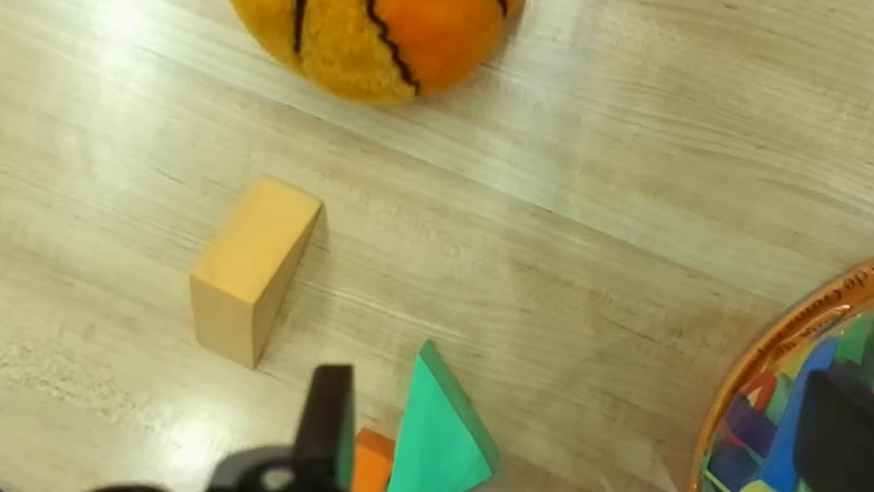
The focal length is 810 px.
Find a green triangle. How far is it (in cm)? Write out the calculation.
Pixel: (445, 450)
Edges: (400, 428), (495, 451)
Size in the image = √((495 - 400)² + (451 - 428)²) = 98 px
True size ≈ 5.3 cm
Depth = focal length × true size / size in the image = 810 × 5.3 / 98 = 43.8 cm
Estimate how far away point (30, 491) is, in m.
0.501
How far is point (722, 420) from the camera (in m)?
0.384
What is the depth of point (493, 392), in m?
0.445
